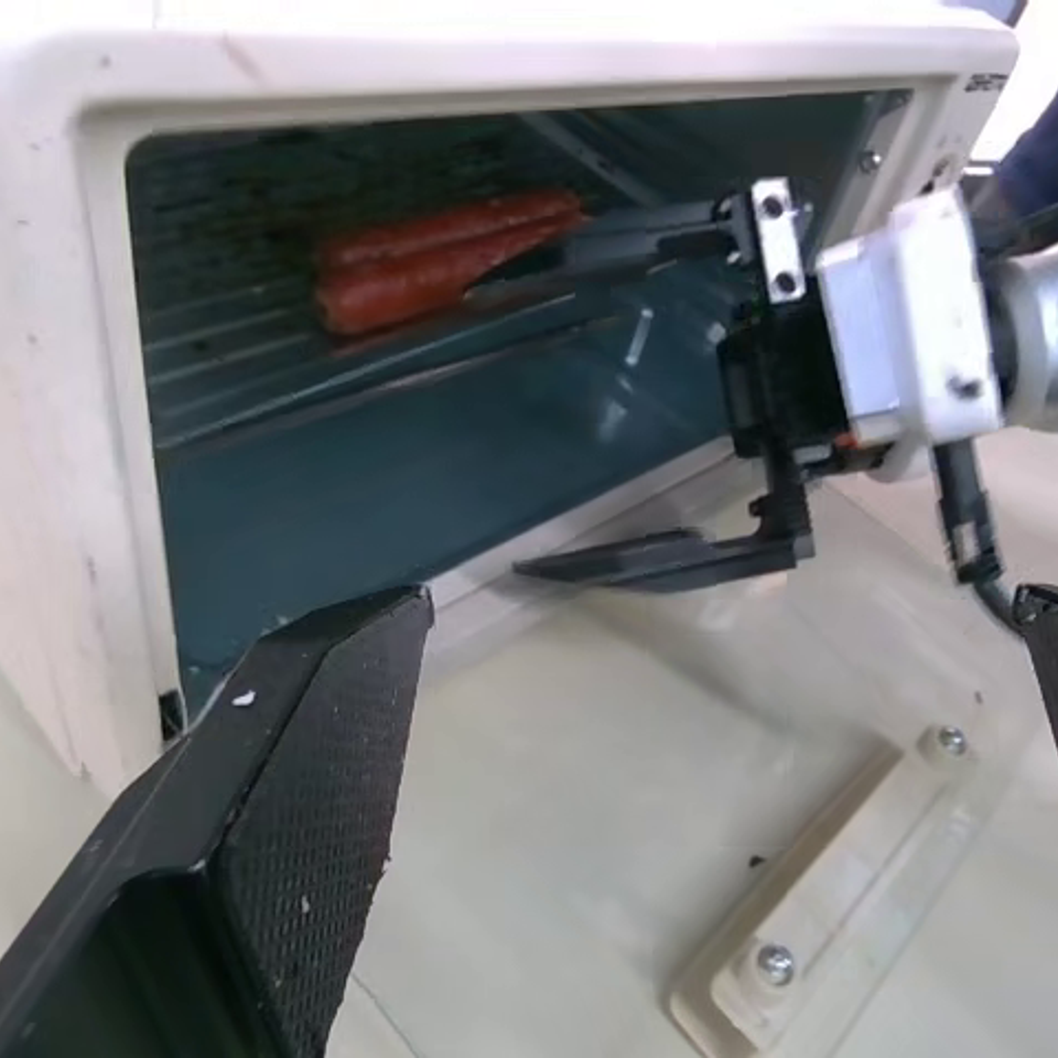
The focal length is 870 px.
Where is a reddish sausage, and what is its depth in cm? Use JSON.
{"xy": [466, 221], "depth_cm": 28.7}
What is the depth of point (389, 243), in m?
0.278
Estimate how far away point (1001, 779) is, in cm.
30.5
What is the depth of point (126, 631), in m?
0.156
